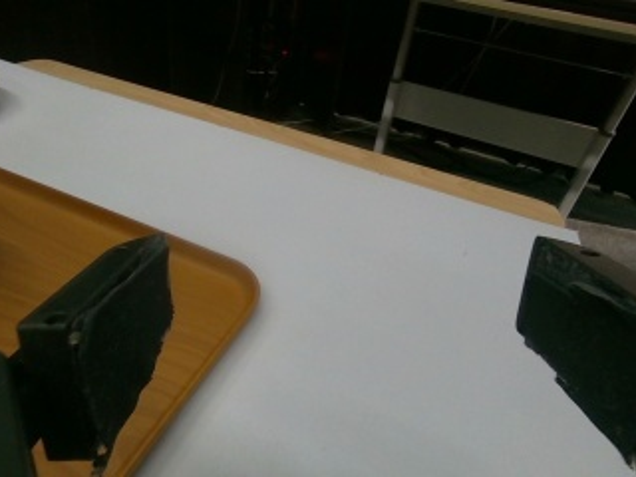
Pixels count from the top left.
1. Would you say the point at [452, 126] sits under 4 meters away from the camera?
yes
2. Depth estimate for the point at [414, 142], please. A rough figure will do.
Its depth is about 2.1 meters.
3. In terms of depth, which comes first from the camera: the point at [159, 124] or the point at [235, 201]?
It's the point at [235, 201].
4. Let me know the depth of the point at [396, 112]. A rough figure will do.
Approximately 1.8 meters.
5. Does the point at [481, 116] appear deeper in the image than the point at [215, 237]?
yes
